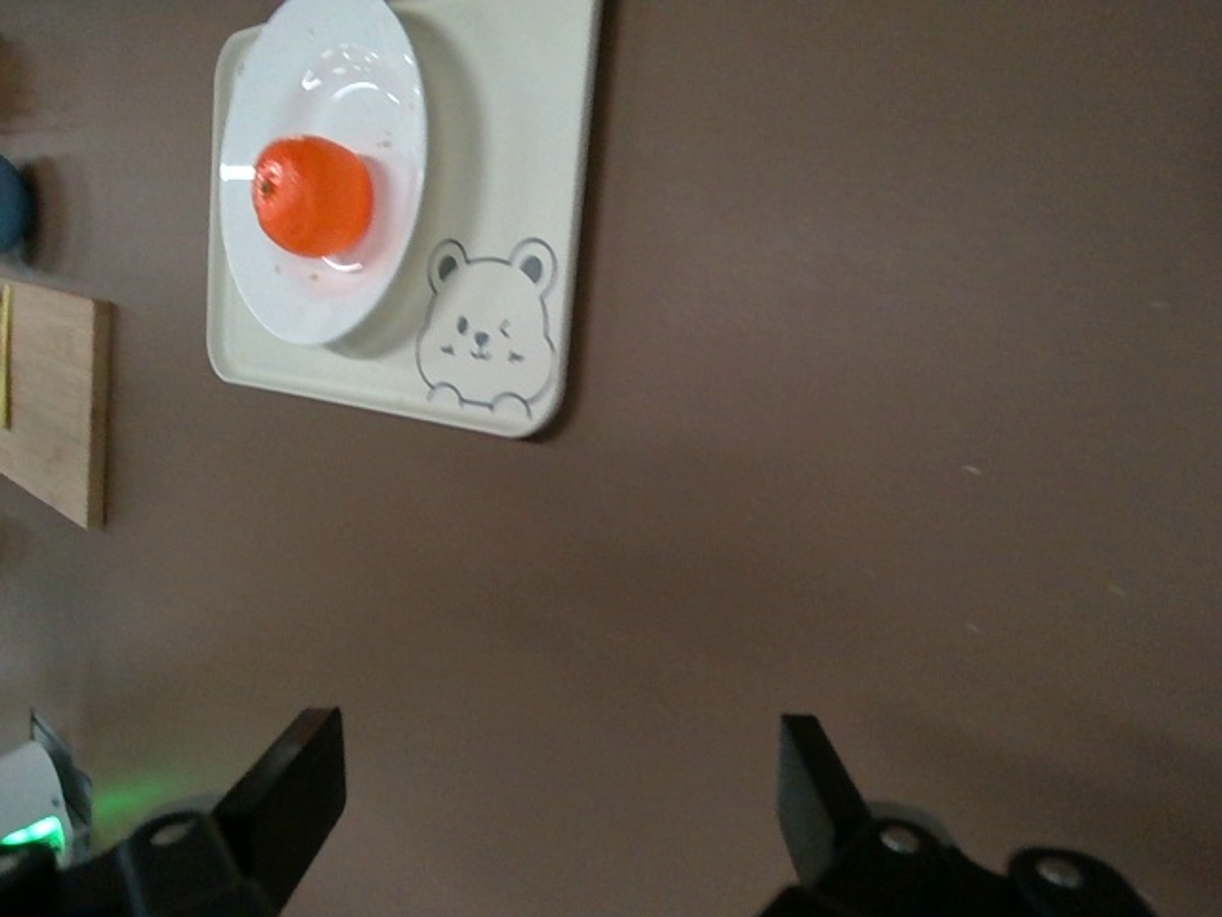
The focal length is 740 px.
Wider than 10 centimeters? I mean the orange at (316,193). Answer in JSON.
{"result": false}

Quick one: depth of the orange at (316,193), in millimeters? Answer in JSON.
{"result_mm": 441}

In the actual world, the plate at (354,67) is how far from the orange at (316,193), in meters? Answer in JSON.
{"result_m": 0.102}

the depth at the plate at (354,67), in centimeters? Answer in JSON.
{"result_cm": 47.6}

